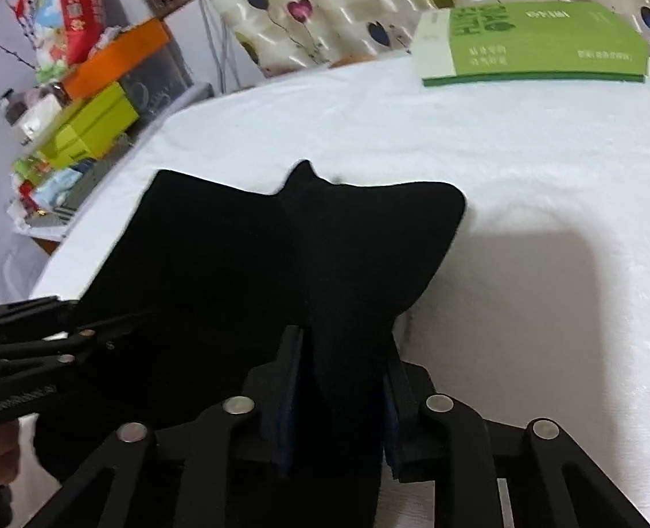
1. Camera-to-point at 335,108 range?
13.1 inches
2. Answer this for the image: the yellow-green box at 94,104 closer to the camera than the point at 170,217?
nope
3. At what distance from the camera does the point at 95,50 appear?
21.2 inches
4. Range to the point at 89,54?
21.4 inches
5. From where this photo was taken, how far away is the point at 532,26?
9.0 inches
